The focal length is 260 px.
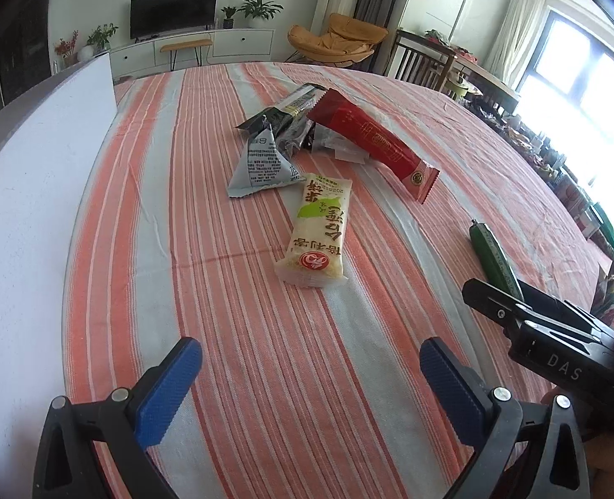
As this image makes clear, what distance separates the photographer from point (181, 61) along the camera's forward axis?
175.6 centimetres

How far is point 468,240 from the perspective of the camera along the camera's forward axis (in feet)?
0.692

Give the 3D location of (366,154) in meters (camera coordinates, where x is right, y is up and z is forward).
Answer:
(0.055, 0.089, 0.227)

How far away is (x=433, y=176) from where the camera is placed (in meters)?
0.227

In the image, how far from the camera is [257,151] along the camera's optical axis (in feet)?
0.566

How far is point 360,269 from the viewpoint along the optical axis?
0.168 m

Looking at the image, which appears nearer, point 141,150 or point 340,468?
point 340,468

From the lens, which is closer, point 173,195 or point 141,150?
point 173,195

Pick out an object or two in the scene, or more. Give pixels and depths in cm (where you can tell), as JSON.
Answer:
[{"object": "white board", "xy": [26, 211]}, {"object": "long red packet", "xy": [373, 140], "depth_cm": 20.6}, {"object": "grey triangular packet", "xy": [262, 165], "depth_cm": 17.8}]

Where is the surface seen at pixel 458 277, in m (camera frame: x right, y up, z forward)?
(0.121, -0.021, 0.180)

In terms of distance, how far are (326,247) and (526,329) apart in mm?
122

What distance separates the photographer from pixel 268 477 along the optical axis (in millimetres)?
85

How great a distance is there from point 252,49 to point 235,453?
2.882 m

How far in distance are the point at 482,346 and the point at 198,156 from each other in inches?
11.13

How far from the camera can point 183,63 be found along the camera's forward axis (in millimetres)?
1778

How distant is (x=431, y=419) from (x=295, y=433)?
0.260 ft

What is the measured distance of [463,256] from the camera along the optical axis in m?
0.197

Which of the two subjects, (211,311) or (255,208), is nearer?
(211,311)
